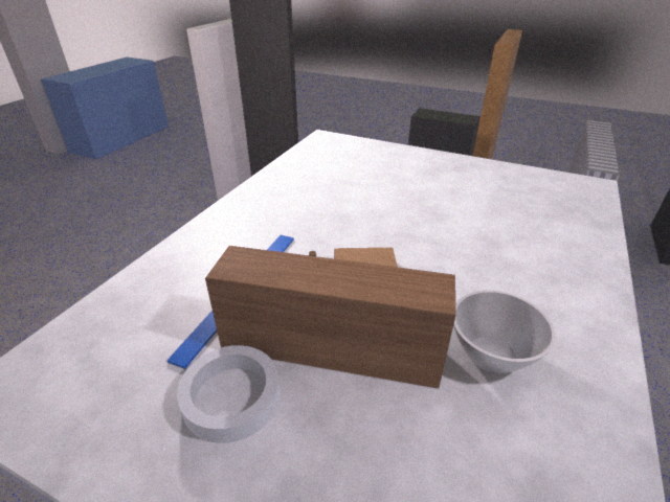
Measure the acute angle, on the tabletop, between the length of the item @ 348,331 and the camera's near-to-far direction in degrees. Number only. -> 78
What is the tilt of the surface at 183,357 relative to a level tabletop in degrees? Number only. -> 1
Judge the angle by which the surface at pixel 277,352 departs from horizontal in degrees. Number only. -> 90
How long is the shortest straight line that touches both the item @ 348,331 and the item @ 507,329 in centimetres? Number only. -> 0.6
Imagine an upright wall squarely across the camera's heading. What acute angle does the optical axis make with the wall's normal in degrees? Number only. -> 36
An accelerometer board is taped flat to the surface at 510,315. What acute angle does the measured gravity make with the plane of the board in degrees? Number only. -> 26
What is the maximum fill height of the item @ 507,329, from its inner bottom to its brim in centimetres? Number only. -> 5.0
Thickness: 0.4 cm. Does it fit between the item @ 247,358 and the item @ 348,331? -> Yes
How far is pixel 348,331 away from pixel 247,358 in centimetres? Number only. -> 11.8
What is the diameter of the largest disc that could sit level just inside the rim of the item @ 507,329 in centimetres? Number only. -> 10.0
